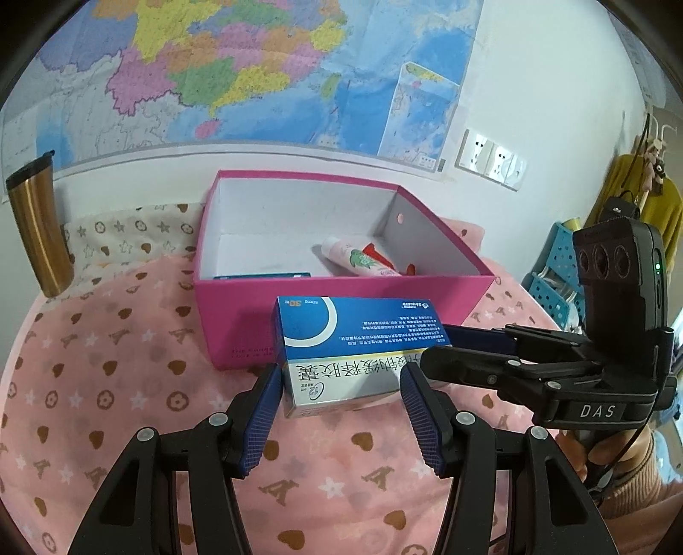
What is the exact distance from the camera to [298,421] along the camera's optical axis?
0.203 metres

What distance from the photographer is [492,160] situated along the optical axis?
0.451m

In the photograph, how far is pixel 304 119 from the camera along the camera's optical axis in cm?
32.0

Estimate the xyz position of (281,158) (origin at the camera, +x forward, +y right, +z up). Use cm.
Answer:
(35.5, -9.3, 21.7)

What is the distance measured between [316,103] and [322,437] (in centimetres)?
41.9

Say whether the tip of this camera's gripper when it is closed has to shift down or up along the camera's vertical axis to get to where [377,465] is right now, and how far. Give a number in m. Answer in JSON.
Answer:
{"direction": "down", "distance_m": 0.101}

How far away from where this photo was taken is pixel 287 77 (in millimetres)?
265

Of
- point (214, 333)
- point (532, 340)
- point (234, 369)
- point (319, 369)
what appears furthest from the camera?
point (234, 369)

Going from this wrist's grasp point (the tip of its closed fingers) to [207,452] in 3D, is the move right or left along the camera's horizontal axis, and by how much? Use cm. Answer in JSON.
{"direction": "left", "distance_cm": 3.8}

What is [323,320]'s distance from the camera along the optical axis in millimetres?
135

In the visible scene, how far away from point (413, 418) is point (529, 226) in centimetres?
82.1

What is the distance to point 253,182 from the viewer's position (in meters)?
0.331

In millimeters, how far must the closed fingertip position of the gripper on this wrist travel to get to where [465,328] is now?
95

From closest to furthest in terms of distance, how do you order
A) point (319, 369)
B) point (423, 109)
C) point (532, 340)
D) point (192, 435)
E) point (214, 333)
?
point (192, 435) → point (319, 369) → point (532, 340) → point (214, 333) → point (423, 109)

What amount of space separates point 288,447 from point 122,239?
38.7 cm

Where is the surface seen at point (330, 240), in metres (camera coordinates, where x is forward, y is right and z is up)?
(0.359, -0.017, 0.082)

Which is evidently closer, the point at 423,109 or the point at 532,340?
the point at 532,340

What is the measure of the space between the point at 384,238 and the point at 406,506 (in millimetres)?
418

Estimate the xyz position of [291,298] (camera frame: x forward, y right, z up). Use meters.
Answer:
(0.138, -0.027, 0.001)

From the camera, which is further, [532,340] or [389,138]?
[389,138]

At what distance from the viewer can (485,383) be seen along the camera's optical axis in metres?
0.109

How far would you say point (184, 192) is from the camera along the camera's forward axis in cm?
32.9

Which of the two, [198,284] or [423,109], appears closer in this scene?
[198,284]

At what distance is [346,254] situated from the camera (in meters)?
0.333

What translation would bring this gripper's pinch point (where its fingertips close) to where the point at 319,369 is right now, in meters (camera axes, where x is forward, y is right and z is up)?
(-0.013, -0.010, 0.003)

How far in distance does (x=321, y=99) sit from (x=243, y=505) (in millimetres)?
474

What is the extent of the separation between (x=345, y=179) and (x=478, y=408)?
36.1cm
